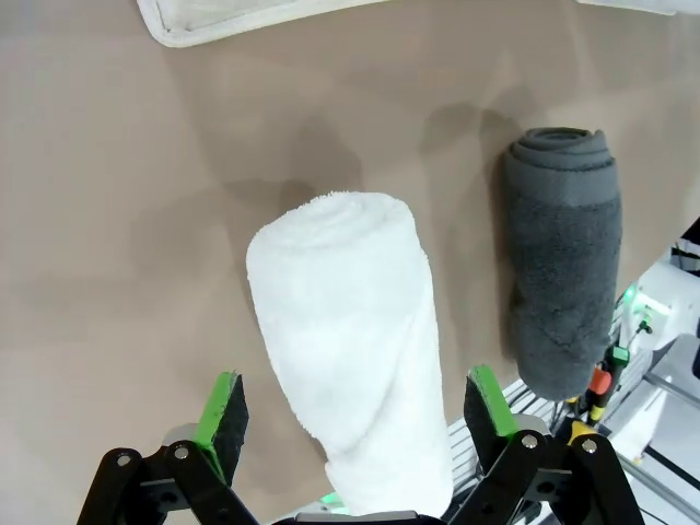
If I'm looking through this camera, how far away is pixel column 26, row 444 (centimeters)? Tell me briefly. Roughly 17.9 cm.
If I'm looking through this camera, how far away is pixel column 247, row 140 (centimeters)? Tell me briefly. Roughly 19.0 cm.
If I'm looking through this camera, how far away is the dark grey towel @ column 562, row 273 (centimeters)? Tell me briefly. Roughly 22.6 cm.
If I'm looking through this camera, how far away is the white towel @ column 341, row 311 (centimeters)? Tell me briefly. Roughly 16.6 cm.
